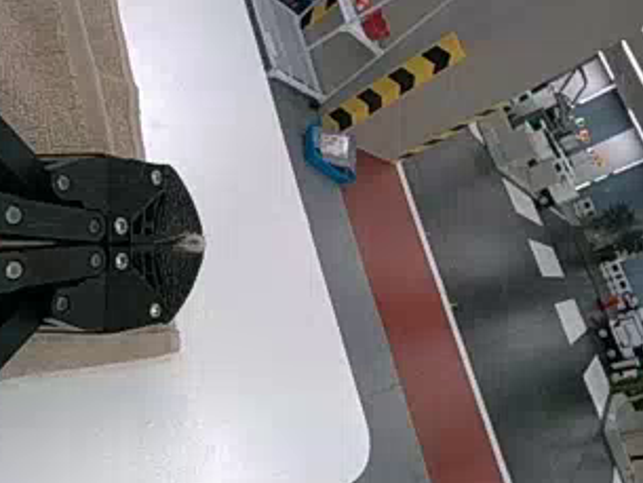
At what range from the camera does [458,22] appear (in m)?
1.979

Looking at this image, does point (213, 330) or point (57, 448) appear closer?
point (57, 448)

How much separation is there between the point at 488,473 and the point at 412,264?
1227mm

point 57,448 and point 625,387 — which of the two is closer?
point 57,448

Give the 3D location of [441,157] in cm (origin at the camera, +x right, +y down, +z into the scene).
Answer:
(112.0, -78.5, 418.9)

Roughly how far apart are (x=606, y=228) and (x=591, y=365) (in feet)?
24.130

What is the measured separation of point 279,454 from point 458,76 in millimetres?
2230

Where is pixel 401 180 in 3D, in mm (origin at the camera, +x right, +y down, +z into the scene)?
(550, -418, 3101)

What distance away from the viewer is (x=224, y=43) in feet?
1.615

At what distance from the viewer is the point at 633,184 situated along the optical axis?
454.81 inches

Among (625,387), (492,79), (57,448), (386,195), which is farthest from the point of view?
(625,387)

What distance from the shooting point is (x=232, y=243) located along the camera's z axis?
390 mm

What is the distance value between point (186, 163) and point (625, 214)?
14.005m

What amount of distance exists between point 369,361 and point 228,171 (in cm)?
167.9

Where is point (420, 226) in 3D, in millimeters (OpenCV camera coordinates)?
(675, -100, 3075)

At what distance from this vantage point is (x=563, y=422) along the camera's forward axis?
400.8 cm

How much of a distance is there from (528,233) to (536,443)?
3.557m

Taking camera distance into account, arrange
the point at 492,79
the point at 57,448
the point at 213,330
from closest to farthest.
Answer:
the point at 57,448 < the point at 213,330 < the point at 492,79

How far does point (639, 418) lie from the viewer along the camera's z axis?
6843 millimetres

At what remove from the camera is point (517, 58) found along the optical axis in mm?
2181

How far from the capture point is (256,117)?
486 millimetres

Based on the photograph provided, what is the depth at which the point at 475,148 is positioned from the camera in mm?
5589

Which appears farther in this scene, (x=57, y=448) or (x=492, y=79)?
(x=492, y=79)
